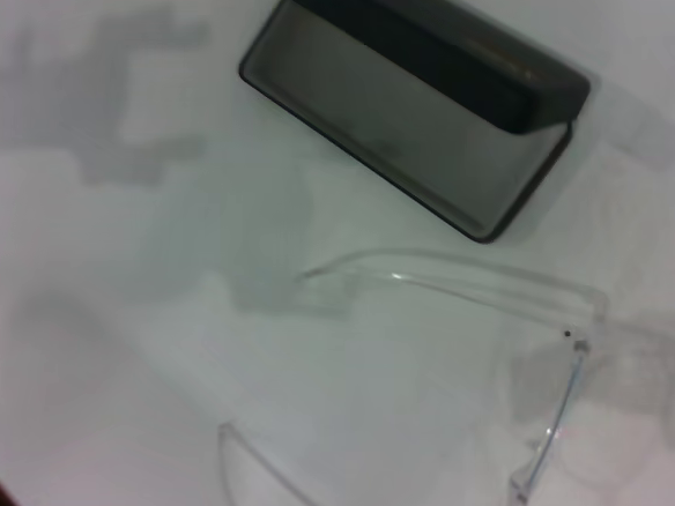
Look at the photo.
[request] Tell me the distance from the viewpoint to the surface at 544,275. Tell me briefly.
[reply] Approximately 12.4 in.
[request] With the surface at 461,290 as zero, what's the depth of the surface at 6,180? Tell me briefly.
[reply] By about 5.0 in.
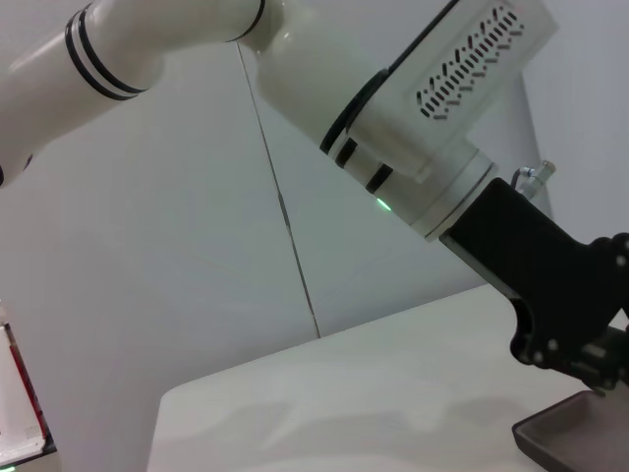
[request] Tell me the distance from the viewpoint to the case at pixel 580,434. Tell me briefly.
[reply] Approximately 16.4 in.
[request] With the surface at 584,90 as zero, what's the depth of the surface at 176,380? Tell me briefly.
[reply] By about 4.1 in.
